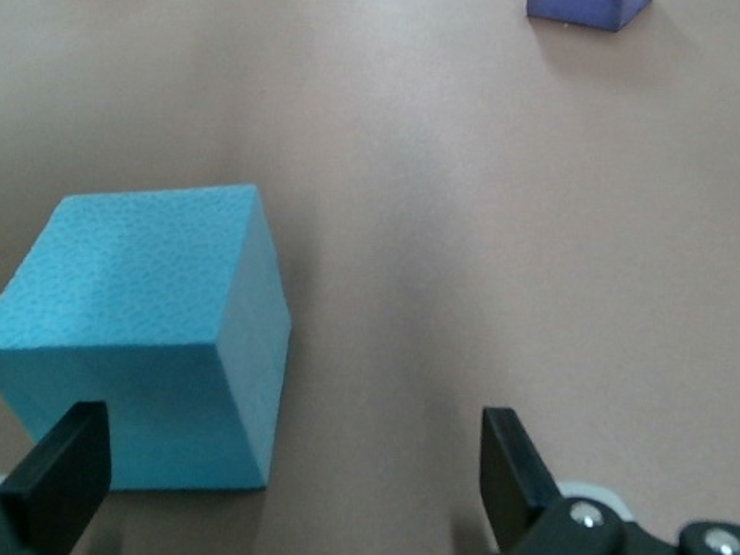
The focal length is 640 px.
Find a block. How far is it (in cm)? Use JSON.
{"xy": [144, 305], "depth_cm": 15.2}
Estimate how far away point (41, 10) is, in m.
0.518
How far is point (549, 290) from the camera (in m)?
0.225
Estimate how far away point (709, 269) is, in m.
0.224
